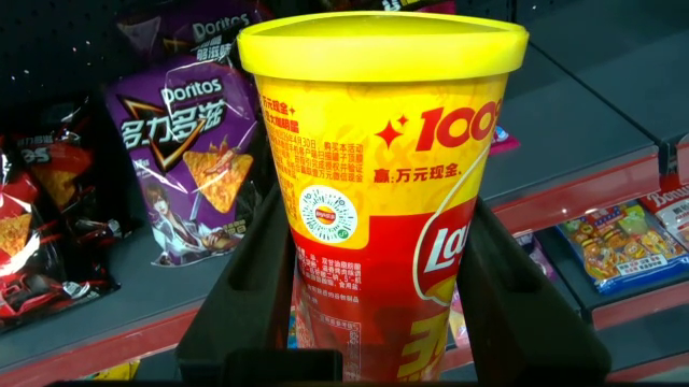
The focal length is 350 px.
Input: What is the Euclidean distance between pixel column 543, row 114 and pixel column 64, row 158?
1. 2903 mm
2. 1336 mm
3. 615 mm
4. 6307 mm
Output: 3. 615 mm
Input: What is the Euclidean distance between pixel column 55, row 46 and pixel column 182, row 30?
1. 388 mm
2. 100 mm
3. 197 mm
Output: 3. 197 mm
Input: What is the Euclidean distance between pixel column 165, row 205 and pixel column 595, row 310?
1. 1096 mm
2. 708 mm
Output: 2. 708 mm
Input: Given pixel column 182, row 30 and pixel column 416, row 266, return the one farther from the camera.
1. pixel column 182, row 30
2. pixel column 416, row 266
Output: 1. pixel column 182, row 30
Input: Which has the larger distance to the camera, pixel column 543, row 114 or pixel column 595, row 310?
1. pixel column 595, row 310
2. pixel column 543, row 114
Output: 1. pixel column 595, row 310
